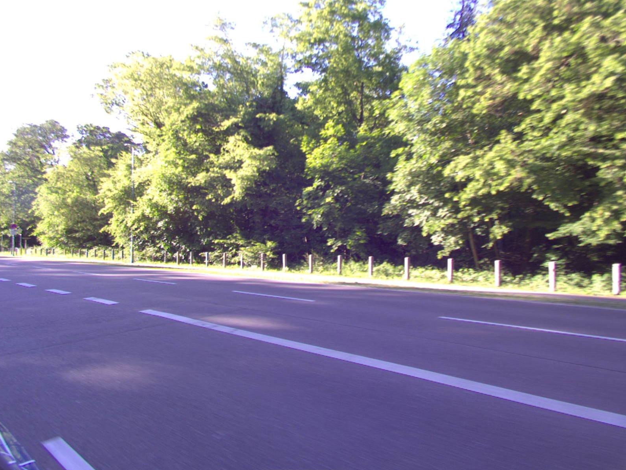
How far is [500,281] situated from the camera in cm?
1339

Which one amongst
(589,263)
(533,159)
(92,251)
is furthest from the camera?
(92,251)

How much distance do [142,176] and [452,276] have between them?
2124 cm

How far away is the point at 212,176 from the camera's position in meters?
20.6

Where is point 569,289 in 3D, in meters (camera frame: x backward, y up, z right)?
(-11.96, -1.60, 7.71)

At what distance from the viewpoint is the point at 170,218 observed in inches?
1016

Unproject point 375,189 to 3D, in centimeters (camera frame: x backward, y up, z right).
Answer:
(-2244, 250, 356)

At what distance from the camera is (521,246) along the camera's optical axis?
20.7m

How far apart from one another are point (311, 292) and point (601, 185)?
9.21 meters

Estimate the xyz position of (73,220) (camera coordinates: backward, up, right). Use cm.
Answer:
(-3473, 129, -2151)

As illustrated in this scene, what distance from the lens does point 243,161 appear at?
23356 mm

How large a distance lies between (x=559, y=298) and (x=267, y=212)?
17133 millimetres

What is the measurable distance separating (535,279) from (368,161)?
369 inches

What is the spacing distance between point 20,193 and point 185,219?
114 feet

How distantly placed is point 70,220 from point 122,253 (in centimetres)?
802

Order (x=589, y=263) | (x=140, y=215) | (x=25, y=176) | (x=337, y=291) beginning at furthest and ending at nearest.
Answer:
(x=25, y=176) > (x=140, y=215) > (x=589, y=263) > (x=337, y=291)

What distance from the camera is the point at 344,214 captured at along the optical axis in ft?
63.8

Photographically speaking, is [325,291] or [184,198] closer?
[325,291]

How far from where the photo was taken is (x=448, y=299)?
912 cm

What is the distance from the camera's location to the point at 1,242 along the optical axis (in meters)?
60.8

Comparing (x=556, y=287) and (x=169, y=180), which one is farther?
(x=169, y=180)

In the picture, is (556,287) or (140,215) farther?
(140,215)

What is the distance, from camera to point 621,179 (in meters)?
11.0
